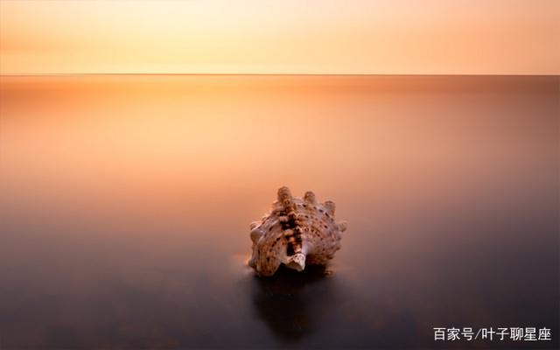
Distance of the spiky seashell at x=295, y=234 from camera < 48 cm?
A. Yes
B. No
B. No
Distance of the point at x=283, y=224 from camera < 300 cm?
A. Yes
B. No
A. Yes
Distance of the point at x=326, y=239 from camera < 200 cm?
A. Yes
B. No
A. Yes
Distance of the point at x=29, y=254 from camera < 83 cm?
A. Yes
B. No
B. No
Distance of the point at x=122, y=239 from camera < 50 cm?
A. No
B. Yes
A. No
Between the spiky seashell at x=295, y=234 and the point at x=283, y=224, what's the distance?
1.8 cm.
